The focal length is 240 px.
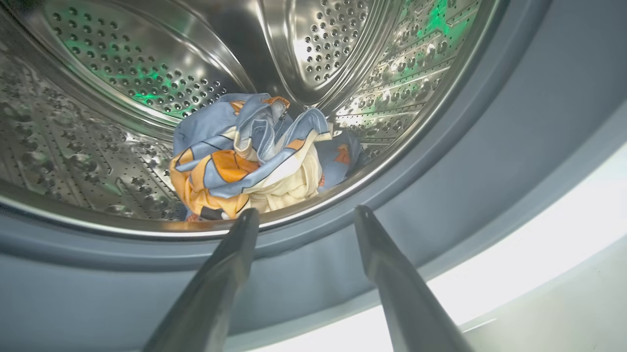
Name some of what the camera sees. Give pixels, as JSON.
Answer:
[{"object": "grey-blue seal", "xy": [441, 195]}, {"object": "steel drum", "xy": [147, 73]}]

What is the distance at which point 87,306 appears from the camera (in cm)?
12.0
